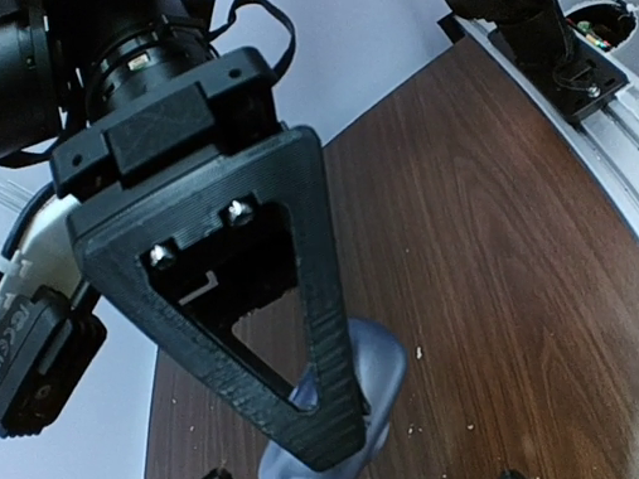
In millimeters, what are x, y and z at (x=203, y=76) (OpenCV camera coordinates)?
(-30, -41, 100)

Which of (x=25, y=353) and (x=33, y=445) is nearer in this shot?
(x=25, y=353)

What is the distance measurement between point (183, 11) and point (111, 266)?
12.0 cm

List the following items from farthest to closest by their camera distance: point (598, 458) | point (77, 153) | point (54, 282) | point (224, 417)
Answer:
point (224, 417) → point (598, 458) → point (54, 282) → point (77, 153)

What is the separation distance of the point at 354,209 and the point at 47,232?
1.238 feet

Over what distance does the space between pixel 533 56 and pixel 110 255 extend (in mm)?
386

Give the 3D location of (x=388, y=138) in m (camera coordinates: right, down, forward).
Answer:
(0.081, -0.121, 0.490)

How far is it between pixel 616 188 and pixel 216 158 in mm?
281

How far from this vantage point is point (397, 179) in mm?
440

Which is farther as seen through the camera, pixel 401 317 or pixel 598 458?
pixel 401 317

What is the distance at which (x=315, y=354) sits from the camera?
0.09m

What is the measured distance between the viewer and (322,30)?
53.4cm

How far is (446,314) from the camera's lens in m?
0.31

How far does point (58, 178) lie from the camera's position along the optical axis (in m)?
0.09

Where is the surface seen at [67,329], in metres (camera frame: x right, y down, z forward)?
(-0.082, 0.027, 0.119)

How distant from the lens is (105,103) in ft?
0.43

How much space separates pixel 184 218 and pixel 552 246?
26.6cm

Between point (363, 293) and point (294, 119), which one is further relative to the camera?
point (294, 119)

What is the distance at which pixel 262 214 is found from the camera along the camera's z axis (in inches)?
3.92

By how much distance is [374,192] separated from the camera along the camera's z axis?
458mm

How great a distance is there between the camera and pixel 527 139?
334 mm

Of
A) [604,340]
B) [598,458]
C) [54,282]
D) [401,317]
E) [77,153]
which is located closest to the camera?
[77,153]
